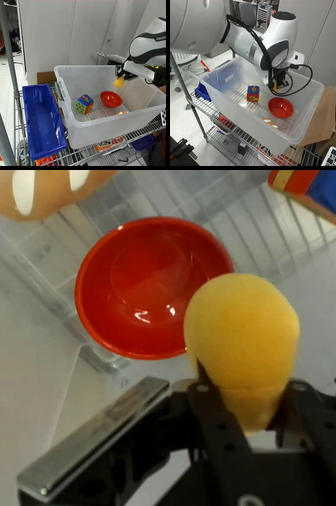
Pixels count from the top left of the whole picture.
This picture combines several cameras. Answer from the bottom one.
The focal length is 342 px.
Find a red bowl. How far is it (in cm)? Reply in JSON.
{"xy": [151, 287], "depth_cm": 37.9}
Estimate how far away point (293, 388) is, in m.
0.13
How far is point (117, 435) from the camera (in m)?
0.10
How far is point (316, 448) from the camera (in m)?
0.09
